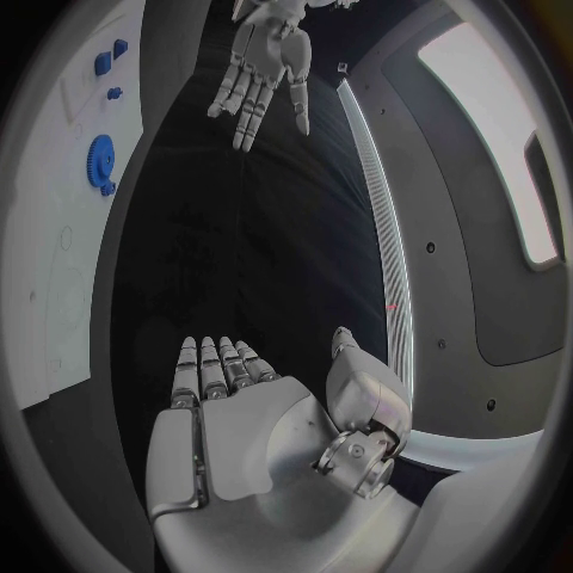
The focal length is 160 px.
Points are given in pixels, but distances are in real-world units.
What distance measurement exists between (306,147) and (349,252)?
2.364 feet

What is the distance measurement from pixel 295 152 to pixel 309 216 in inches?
16.84

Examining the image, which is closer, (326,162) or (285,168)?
(285,168)

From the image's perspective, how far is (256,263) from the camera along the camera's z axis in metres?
0.70

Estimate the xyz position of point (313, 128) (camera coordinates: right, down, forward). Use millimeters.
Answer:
(278, -1141, 1160)

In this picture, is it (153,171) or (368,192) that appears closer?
(153,171)

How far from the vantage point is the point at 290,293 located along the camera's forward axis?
768 mm

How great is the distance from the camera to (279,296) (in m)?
0.73

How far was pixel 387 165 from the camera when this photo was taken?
1.42 m

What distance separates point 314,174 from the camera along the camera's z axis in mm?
1023

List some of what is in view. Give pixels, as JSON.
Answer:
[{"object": "blue gear", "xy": [100, 158]}]

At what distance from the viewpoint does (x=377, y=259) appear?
1287mm

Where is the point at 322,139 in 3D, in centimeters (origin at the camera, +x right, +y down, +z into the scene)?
(36.9, -107.9, 120.2)

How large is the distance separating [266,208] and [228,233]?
0.24 m

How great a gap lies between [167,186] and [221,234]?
1.030 ft

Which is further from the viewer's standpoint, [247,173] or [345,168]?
[345,168]

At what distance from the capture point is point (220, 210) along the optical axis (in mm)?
653

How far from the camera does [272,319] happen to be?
69.8cm
